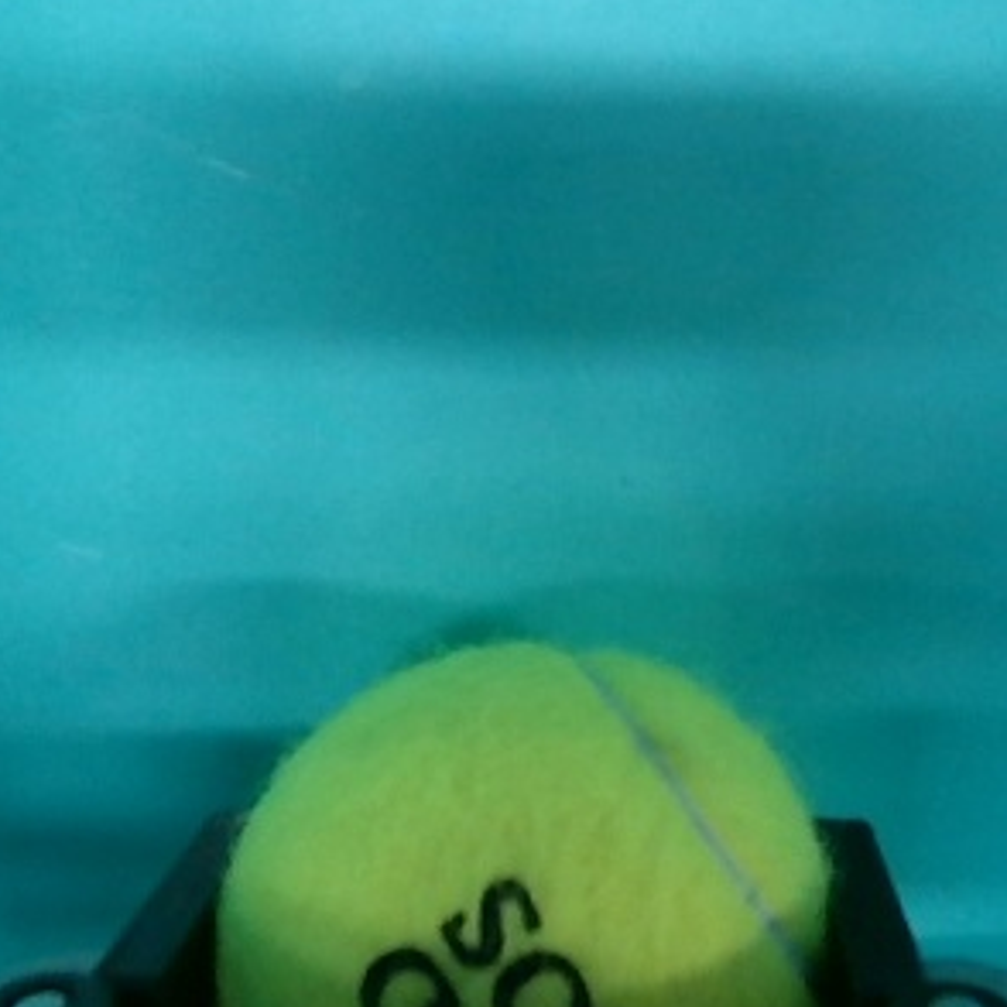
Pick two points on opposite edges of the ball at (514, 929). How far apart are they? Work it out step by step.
Physical size ~ 5.6 cm
Opposite edges: (220, 929), (823, 929)
Size in the image = 823 - 220 = 603 px
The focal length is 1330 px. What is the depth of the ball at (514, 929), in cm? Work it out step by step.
Depth = focal length * physical size / size in the image = 1330 * 5.6 / 603 = 12.4 cm
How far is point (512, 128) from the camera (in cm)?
15.3
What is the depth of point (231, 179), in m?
0.15
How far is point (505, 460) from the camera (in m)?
0.17
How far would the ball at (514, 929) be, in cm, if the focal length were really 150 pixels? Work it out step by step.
Depth = focal length * physical size / size in the image = 150 * 5.6 / 603 = 1.4 cm
